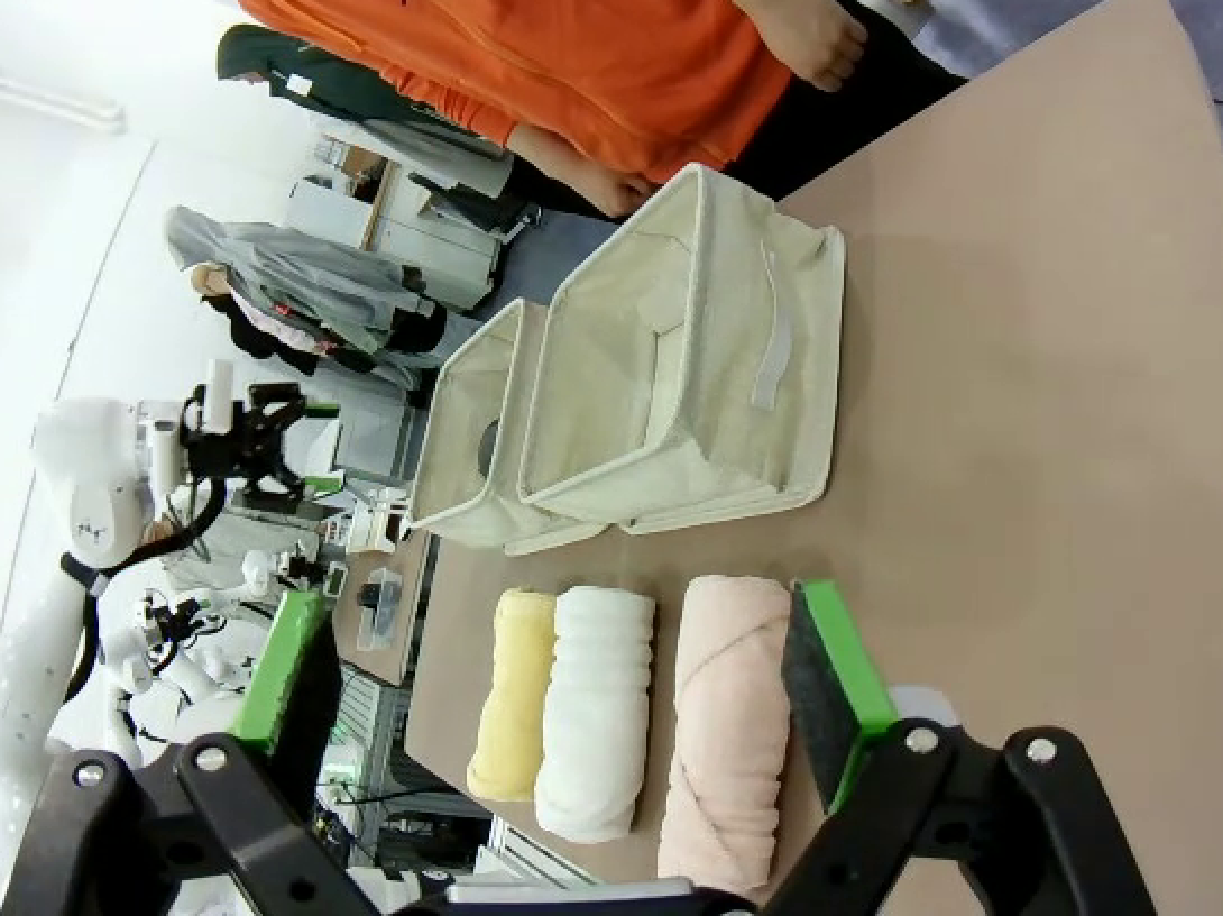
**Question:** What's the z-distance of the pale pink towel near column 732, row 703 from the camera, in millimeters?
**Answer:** 474 mm

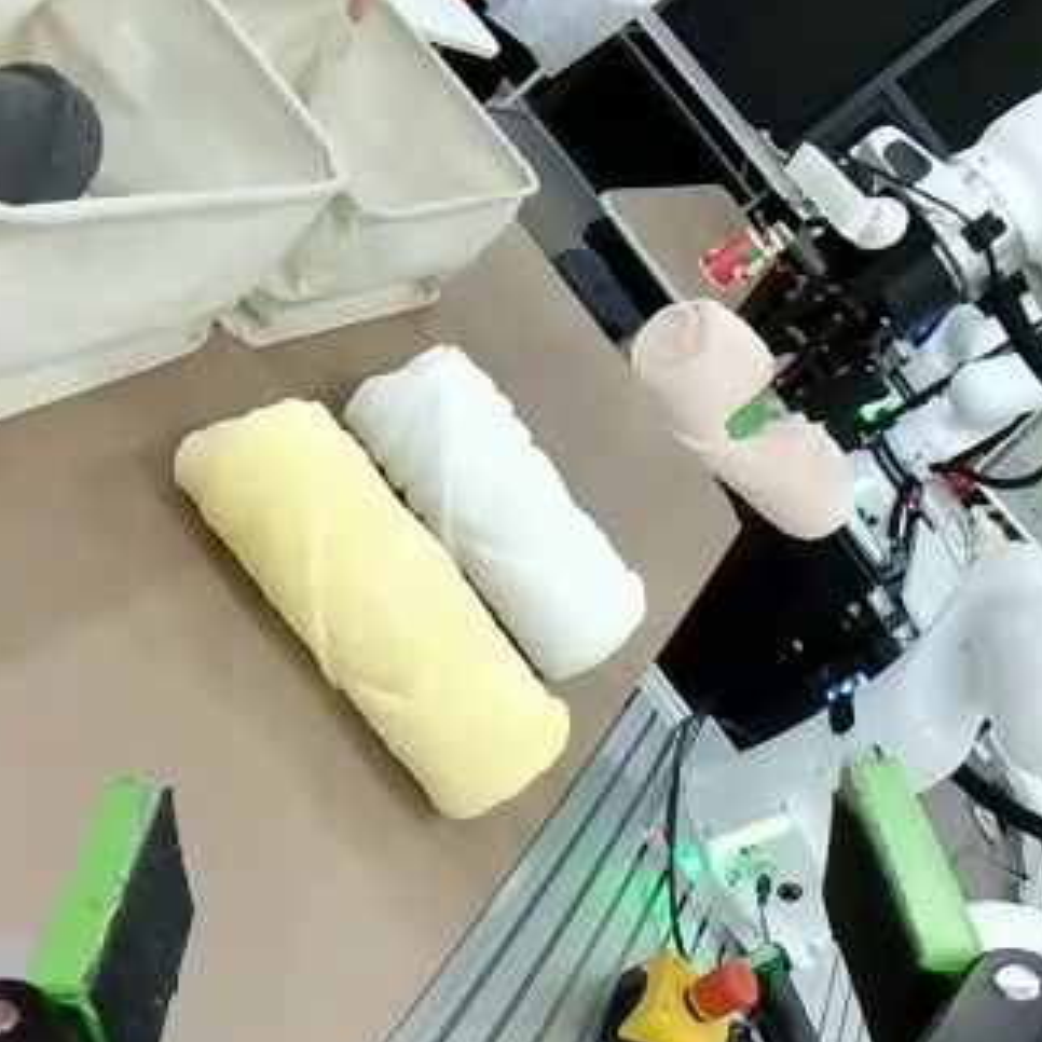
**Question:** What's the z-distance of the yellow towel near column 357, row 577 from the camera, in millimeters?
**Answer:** 528 mm

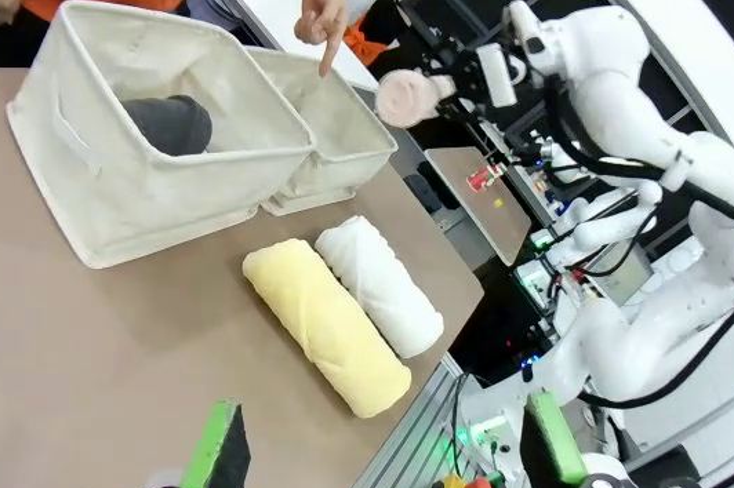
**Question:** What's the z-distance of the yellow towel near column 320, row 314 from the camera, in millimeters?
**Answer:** 526 mm

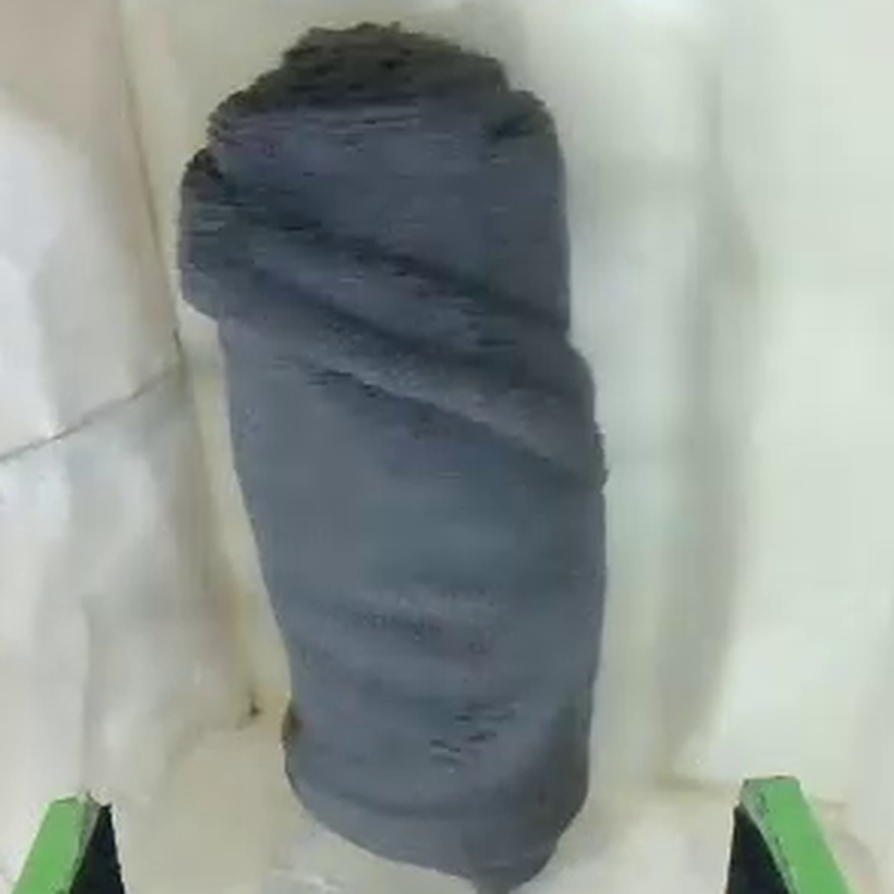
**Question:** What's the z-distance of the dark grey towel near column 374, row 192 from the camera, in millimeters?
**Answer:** 183 mm

